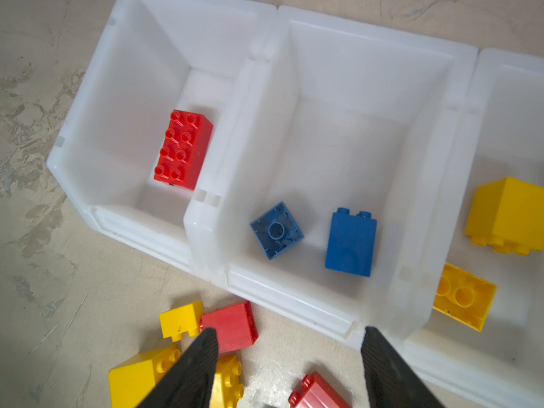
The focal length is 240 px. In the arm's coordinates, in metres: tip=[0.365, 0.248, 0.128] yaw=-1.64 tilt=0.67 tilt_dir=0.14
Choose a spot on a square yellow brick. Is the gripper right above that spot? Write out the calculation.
Square yellow brick: at (513, 206)
Where the gripper would land: (303, 308)
Error right in the picture ~ 0.140 m
Error up in the picture ~ 0.062 m
Picture right, in the arm's axes = (cos(yaw), sin(yaw)) = (cos(-1.64), sin(-1.64)) = (-0.069, -0.998)
Picture up, in the arm's axes = (-sin(yaw), cos(yaw)) = (0.998, -0.069)
Move = error right * picture right + error up * picture up = 0.140 * (-0.069, -0.998) + 0.062 * (0.998, -0.069) = (0.052, -0.144) m
Target = tip + move = (0.365, 0.248) + (0.052, -0.144) = (0.417, 0.104) m
Distance to move = sqrt(0.052**2 + (-0.144)**2) = 0.153 m
Lined up (within 0.02 m)? 0.153 >= 0.02, so no
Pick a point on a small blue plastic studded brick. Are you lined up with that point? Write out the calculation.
Small blue plastic studded brick: at (276, 230)
Where the gripper would land: (303, 308)
Error right in the picture ~ -0.023 m
Error up in the picture ~ 0.052 m
Picture right, in the arm's axes = (cos(yaw), sin(yaw)) = (cos(-1.64), sin(-1.64)) = (-0.069, -0.998)
Picture up, in the arm's axes = (-sin(yaw), cos(yaw)) = (0.998, -0.069)
Move = error right * picture right + error up * picture up = -0.023 * (-0.069, -0.998) + 0.052 * (0.998, -0.069) = (0.053, 0.019) m
Target = tip + move = (0.365, 0.248) + (0.053, 0.019) = (0.418, 0.267) m
Distance to move = sqrt(0.053**2 + 0.019**2) = 0.056 m
Lined up (within 0.02 m)? 0.056 >= 0.02, so no
